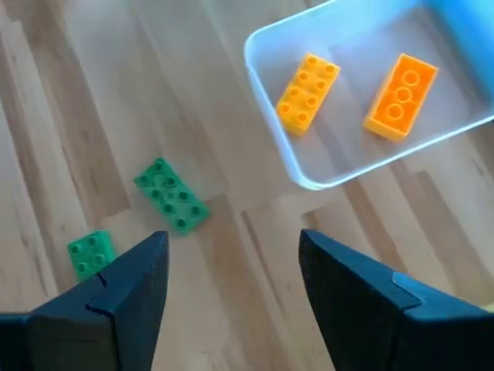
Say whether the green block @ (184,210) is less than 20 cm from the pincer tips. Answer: yep
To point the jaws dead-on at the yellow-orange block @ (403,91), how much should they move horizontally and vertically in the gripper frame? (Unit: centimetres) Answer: right by 15.2, then up by 3.3
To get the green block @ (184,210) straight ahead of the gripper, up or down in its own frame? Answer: down
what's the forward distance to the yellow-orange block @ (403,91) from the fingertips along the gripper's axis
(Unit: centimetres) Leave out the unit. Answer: 18.8
